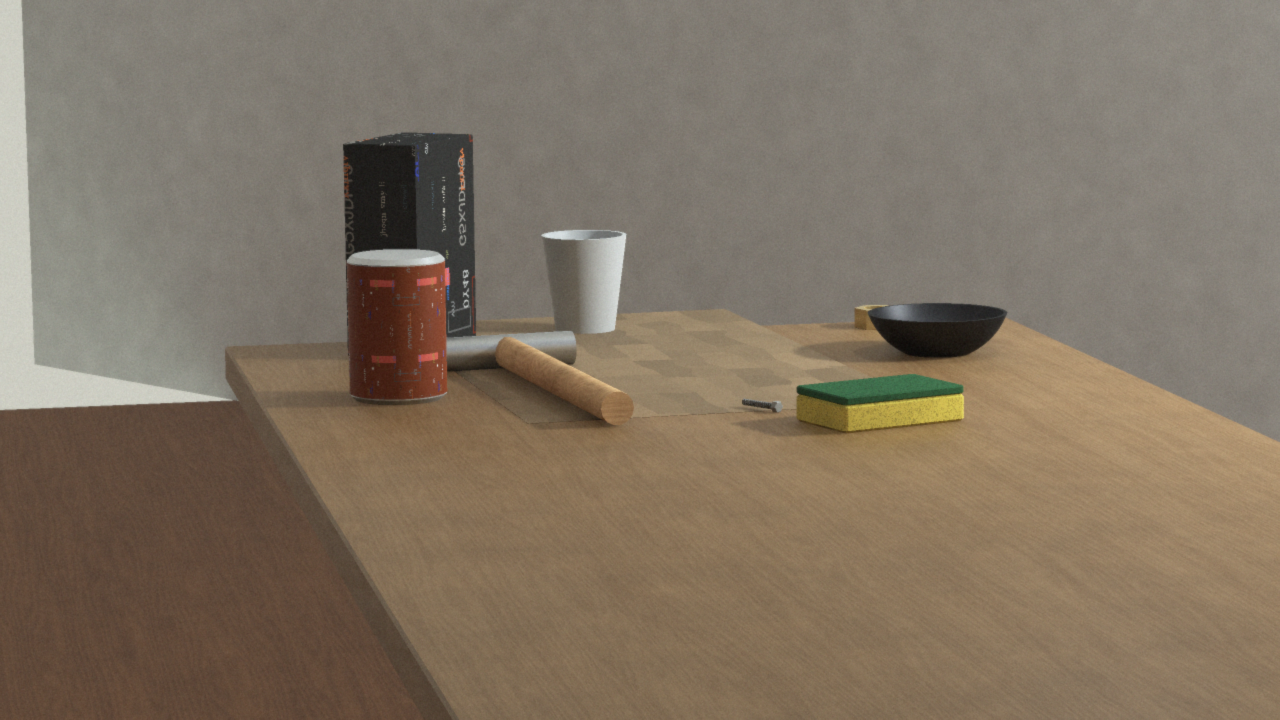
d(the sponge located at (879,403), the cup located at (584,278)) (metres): 0.54
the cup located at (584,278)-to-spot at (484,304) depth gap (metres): 3.69
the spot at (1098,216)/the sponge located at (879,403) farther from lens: spot at (1098,216)
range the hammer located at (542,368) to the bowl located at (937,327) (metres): 0.34
